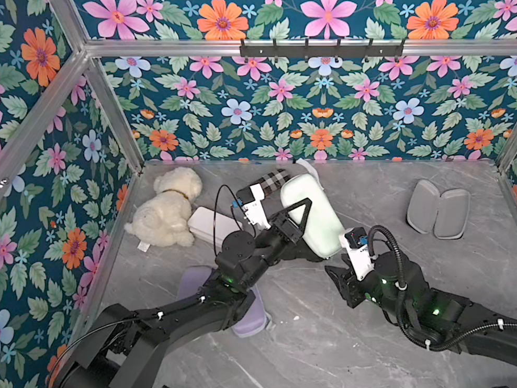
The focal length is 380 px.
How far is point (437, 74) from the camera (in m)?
1.032
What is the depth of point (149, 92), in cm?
106.4
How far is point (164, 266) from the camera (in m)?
1.002
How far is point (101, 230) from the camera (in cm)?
107.3
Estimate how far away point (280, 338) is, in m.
0.880
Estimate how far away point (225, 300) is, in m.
0.632
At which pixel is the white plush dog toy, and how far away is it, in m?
(160, 218), 0.981 m
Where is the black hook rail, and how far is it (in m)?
(307, 51), 0.948 m
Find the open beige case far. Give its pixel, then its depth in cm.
(445, 214), 109.8 cm
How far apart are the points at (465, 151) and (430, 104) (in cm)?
24.1
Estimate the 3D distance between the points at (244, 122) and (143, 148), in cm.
35.3
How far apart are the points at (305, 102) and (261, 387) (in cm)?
73.8
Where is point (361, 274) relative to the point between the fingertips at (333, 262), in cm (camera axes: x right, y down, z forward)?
4.4, 0.7, -9.4
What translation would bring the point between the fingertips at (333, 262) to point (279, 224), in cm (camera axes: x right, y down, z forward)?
-10.8, -8.5, -9.5
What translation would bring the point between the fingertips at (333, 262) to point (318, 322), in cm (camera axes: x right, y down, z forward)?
-2.6, 16.0, 10.8
